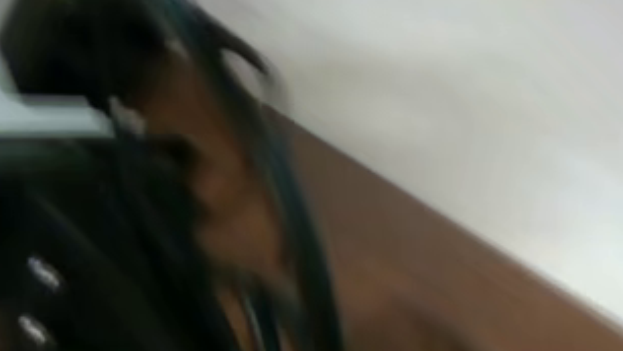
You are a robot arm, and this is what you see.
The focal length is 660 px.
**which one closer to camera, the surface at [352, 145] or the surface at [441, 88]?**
the surface at [441, 88]

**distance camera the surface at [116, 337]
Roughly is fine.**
0.19 meters

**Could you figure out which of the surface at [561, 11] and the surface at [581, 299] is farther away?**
the surface at [581, 299]

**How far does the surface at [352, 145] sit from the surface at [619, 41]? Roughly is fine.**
0.33 meters

